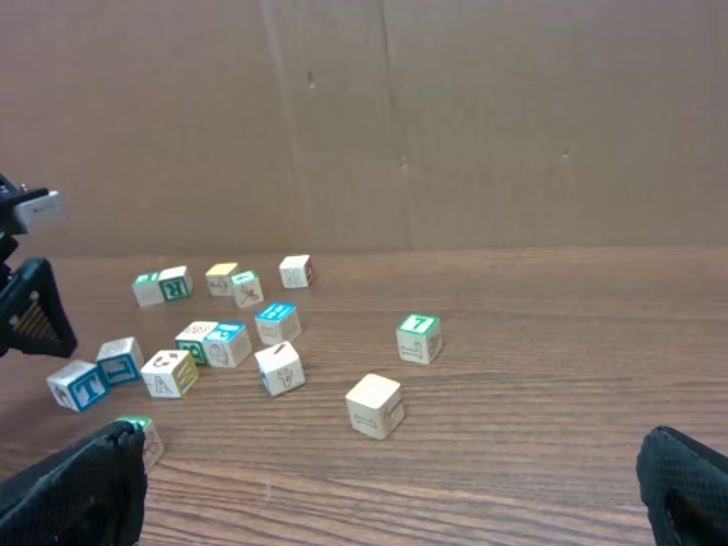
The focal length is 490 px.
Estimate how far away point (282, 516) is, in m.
0.30
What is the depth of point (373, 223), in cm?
65.5
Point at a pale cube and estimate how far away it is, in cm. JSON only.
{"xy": [373, 399], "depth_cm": 34.5}
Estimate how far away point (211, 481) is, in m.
0.34
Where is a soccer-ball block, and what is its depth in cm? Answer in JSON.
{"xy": [122, 357], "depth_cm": 44.5}
